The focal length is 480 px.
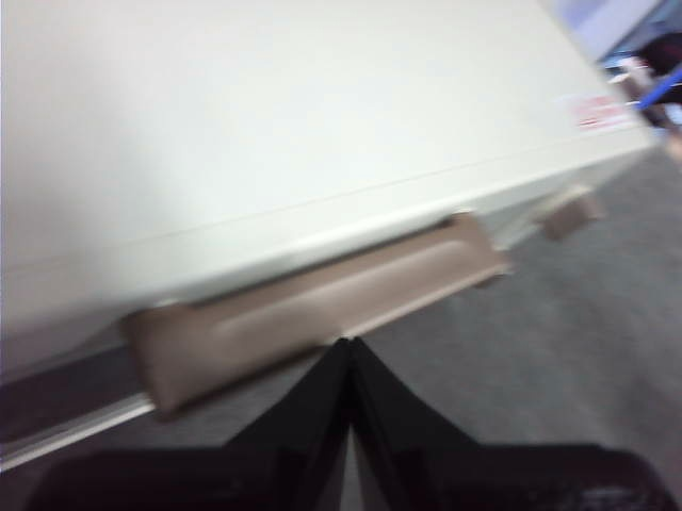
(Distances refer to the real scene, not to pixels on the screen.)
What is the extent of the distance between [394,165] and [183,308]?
3.69 inches

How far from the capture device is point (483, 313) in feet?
1.464

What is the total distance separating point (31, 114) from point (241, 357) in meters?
0.088

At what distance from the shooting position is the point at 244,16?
18.7 cm

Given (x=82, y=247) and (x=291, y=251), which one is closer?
(x=82, y=247)

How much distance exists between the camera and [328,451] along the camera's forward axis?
3.61 inches

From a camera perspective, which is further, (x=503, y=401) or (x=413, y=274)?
(x=503, y=401)

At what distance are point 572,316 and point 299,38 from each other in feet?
1.373

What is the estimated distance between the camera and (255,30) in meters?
0.186

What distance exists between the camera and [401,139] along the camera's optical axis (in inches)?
7.56

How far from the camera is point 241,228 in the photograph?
0.471 ft

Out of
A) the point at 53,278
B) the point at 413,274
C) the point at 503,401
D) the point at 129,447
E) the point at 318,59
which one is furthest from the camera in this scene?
the point at 503,401

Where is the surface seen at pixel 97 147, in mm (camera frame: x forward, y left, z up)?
(136, 70, 30)

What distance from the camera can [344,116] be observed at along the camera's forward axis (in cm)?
18.5

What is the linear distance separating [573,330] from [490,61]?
0.334 metres

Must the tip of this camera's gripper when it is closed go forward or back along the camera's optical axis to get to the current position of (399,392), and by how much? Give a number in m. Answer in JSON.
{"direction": "back", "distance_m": 0.025}

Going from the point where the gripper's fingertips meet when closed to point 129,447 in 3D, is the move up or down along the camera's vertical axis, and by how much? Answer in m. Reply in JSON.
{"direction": "down", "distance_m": 0.081}

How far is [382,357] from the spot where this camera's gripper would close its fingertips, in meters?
0.261

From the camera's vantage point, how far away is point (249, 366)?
0.437 ft

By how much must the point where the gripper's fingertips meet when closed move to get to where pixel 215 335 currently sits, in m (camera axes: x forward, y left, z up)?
(0.010, 0.038, 0.008)

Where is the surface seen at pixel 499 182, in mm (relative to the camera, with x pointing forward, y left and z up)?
(205, -63, 31)

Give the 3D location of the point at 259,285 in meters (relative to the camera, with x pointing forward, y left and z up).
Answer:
(0.156, 0.029, -0.010)

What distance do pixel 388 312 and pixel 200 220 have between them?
0.217 feet

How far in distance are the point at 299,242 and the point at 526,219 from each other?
0.604 feet

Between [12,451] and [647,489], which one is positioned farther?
[12,451]

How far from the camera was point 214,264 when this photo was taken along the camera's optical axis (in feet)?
0.443

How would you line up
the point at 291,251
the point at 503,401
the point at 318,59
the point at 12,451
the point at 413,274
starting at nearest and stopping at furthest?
1. the point at 291,251
2. the point at 413,274
3. the point at 318,59
4. the point at 12,451
5. the point at 503,401
